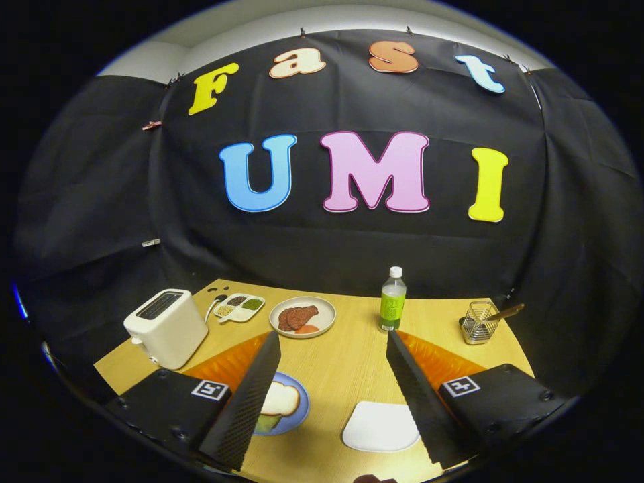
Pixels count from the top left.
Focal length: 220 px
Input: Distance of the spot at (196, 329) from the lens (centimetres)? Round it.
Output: 48cm.
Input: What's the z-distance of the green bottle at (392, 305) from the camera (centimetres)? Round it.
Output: 48cm.
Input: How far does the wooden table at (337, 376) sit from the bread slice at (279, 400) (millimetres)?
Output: 145mm.
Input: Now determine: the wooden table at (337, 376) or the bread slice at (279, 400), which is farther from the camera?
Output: The wooden table.
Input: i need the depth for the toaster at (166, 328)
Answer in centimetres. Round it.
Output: 37cm.
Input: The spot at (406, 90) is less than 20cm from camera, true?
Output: No.
